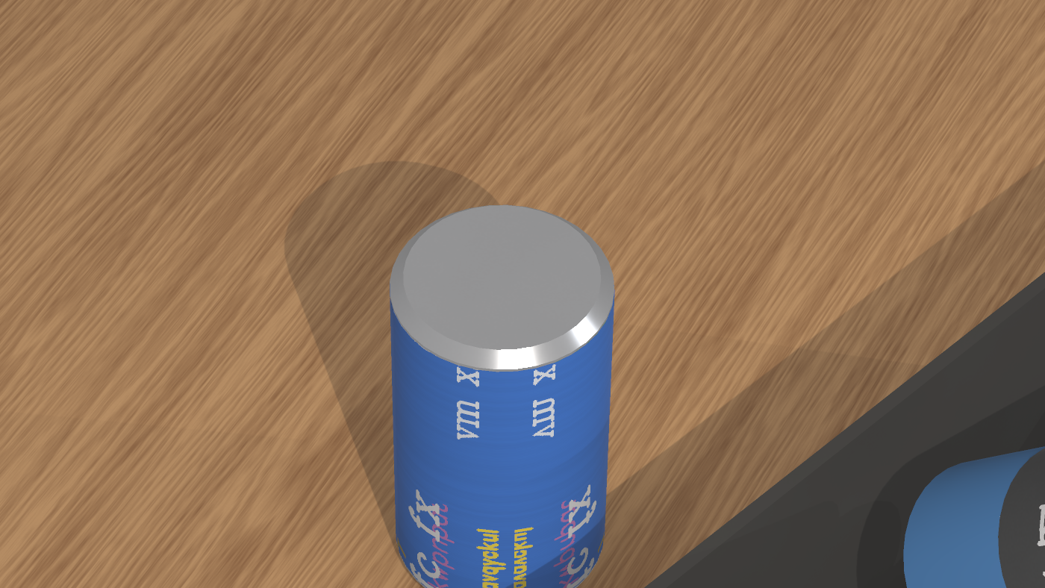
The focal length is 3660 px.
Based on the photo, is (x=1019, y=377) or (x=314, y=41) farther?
(x=314, y=41)

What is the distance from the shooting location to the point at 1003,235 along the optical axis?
1.254 meters

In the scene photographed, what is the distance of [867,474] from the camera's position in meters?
1.054

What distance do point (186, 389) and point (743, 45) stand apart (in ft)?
0.827

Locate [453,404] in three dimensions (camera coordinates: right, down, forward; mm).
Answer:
(-20, 32, 1069)

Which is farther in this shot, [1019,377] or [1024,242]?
[1024,242]

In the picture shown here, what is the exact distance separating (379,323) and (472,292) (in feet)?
0.525

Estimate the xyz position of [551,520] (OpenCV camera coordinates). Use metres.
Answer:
(0.009, 0.069, 1.109)

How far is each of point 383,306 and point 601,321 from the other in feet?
0.585

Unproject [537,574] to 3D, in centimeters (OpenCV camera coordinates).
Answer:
(0.5, 8.6, 112.6)

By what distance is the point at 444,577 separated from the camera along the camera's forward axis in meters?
1.131

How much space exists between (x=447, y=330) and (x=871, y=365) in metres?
0.208

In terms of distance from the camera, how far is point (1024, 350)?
1088 millimetres

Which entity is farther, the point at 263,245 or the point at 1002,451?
the point at 263,245

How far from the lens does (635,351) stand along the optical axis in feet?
3.992

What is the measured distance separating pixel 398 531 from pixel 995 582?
0.232 m

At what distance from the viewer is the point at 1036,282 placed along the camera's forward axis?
1075mm

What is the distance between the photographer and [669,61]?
4.302 ft

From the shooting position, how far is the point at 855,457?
1.042m

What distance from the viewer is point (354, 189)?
1.266 meters
